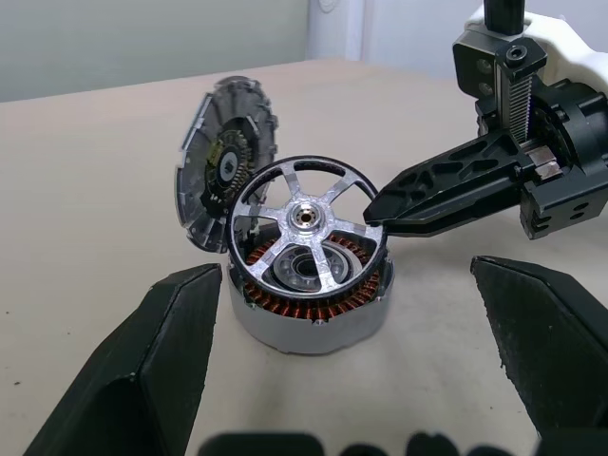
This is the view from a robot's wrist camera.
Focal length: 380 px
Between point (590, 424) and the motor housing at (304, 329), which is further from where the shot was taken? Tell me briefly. My answer is the motor housing at (304, 329).
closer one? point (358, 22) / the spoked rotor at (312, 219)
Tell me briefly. The spoked rotor at (312, 219), it seems.
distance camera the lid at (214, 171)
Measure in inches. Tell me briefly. Roughly 6.4 inches.
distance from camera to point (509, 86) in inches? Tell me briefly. About 5.9 inches from the camera.
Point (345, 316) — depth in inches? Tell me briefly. Approximately 6.3 inches.
